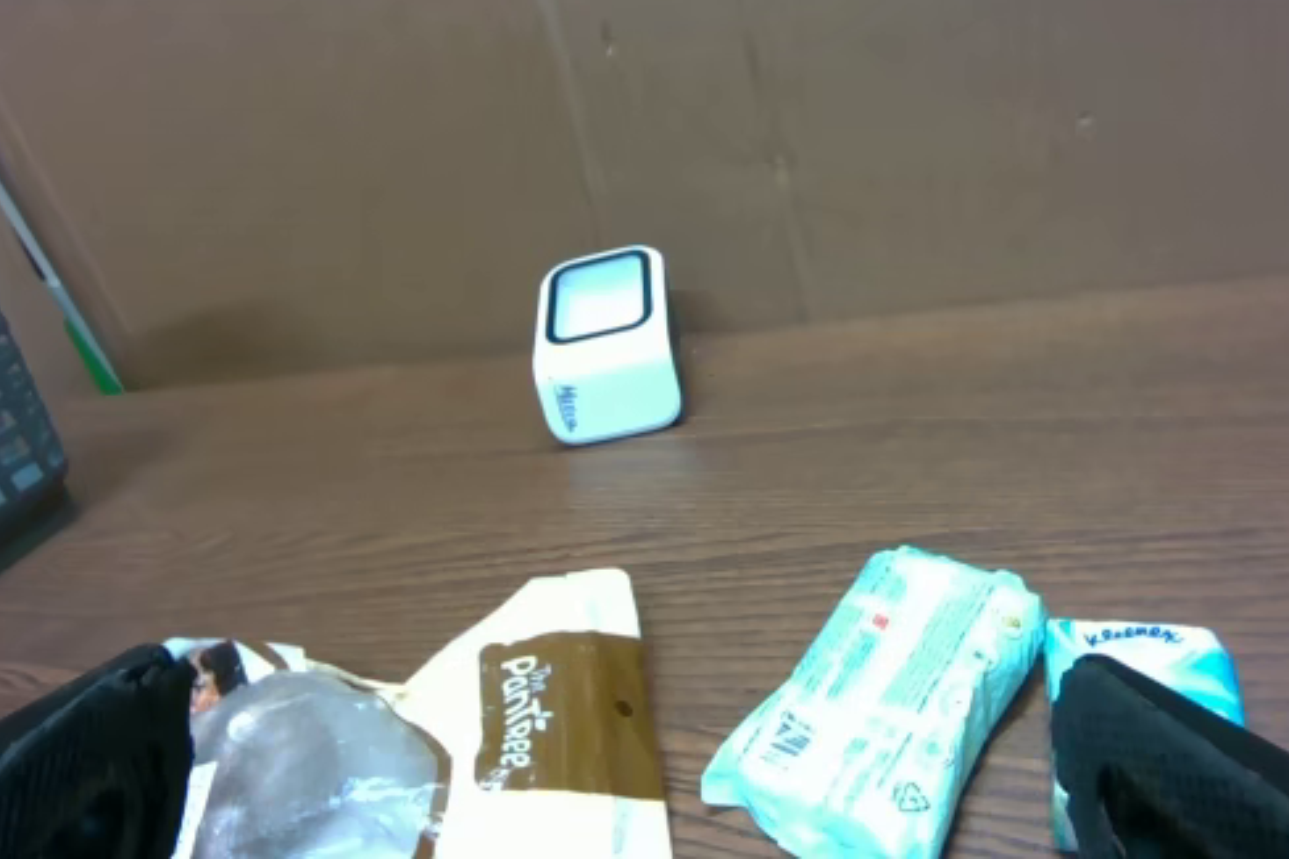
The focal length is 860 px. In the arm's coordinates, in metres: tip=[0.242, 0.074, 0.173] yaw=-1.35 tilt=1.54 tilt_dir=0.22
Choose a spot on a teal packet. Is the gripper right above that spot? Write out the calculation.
Teal packet: at (1176, 652)
Going straight down, the gripper lands: below the image
Error right in the image ≈ 0.128 m
Error up in the image ≈ 0.128 m
Image right, in the arm's axes = (cos(yaw), sin(yaw)) = (cos(-1.35), sin(-1.35)) = (0.219, -0.976)
Image up, in the arm's axes = (-sin(yaw), cos(yaw)) = (0.976, 0.219)
Move = error right × image right + error up × image up = 0.128 × (0.219, -0.976) + 0.128 × (0.976, 0.219) = (0.153, -0.097) m
New position = tip + move = (0.242, 0.074) + (0.153, -0.097) = (0.395, -0.023) m
Distance to move = √(0.153² + (-0.097)²) = 0.181 m
Lined up (within 0.02 m)? 0.181 ≥ 0.02, so no
